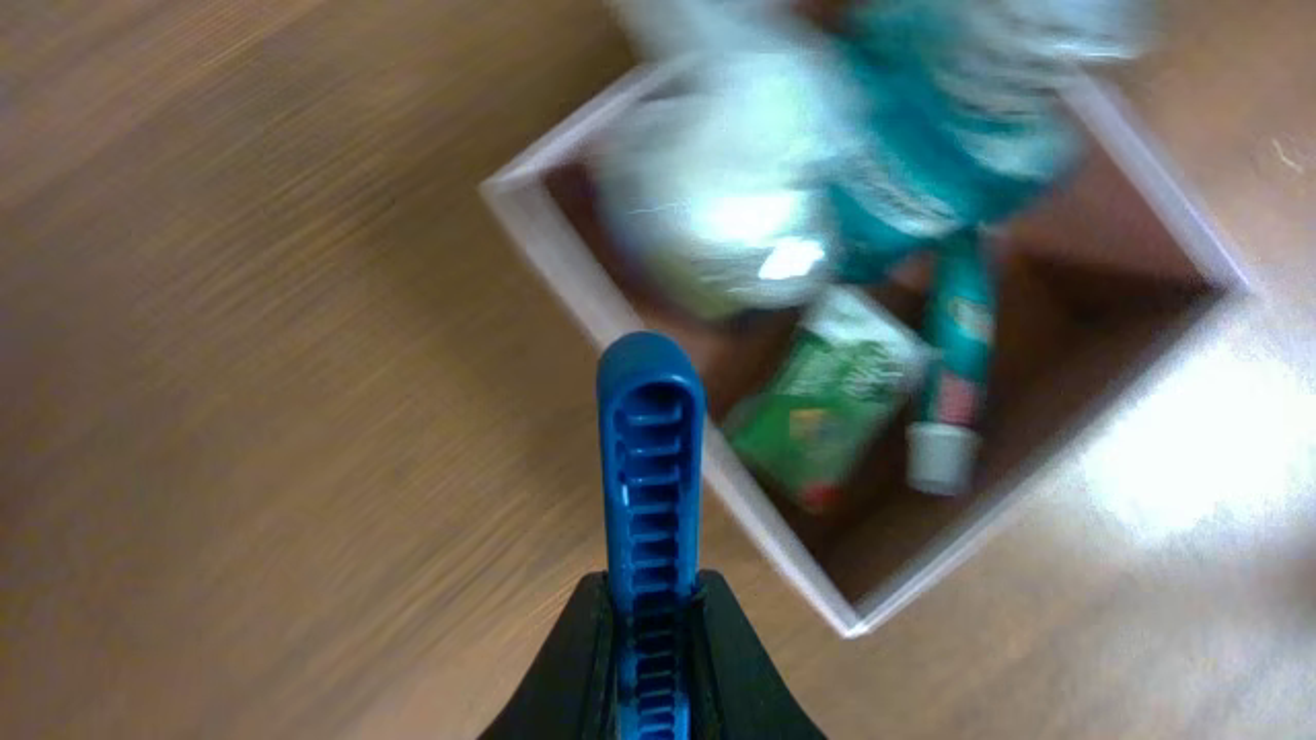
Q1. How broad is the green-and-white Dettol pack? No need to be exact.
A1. 5 cm

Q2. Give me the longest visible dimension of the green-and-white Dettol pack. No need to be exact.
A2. 9 cm

